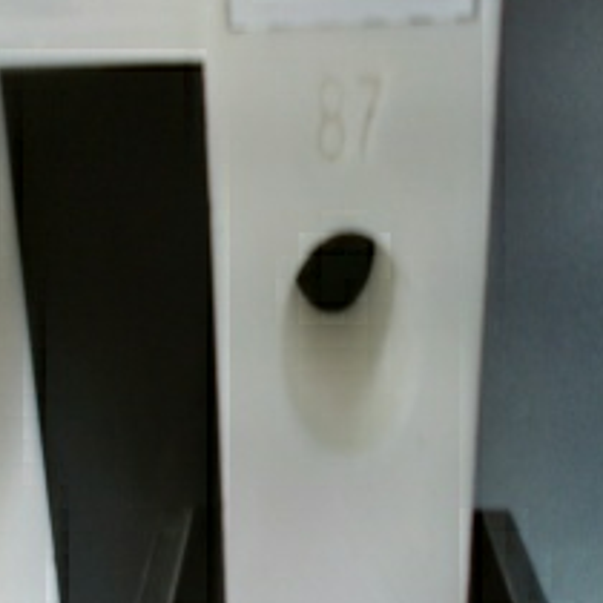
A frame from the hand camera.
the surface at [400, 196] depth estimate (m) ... 0.050
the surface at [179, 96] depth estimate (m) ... 0.077
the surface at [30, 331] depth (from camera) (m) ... 0.077
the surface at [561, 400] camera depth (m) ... 0.085
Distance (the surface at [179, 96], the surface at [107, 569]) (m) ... 0.056
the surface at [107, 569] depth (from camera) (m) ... 0.092
